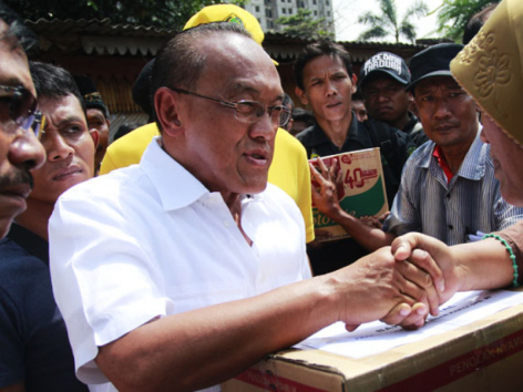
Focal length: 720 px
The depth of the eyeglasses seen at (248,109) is 1.05 m.
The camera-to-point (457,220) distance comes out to 1.36 m.
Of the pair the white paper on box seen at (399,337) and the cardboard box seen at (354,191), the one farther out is the cardboard box.
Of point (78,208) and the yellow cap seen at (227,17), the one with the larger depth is the yellow cap seen at (227,17).
